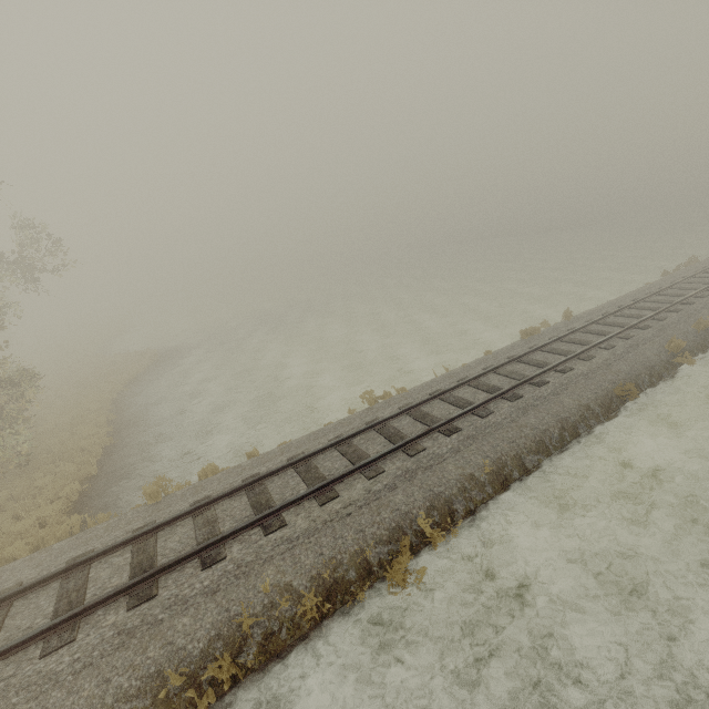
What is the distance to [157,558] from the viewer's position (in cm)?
807

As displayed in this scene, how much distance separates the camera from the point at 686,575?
22.6ft

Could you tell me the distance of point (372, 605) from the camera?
7141 mm

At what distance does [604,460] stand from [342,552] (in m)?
8.03

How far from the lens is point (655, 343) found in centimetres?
1409

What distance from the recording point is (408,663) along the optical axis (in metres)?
6.21

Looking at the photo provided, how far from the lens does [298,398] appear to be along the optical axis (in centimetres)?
1752

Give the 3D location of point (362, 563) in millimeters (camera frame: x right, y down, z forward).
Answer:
(176, 4418, 7500)

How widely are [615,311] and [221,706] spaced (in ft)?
67.6

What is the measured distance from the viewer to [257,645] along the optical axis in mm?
6410

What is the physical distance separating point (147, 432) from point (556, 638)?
16493mm

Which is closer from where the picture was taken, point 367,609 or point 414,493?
point 367,609

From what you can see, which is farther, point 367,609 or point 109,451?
point 109,451

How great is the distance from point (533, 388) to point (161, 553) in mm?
11903

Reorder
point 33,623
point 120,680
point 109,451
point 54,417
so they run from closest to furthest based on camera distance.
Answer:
point 120,680, point 33,623, point 109,451, point 54,417

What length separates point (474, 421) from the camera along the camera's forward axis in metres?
11.0

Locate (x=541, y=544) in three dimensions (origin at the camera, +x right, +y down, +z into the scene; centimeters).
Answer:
(422, 429, 801)

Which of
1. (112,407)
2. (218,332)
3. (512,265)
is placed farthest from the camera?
(512,265)

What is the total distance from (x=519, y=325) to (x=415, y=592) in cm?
1902

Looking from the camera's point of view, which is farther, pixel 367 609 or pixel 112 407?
pixel 112 407
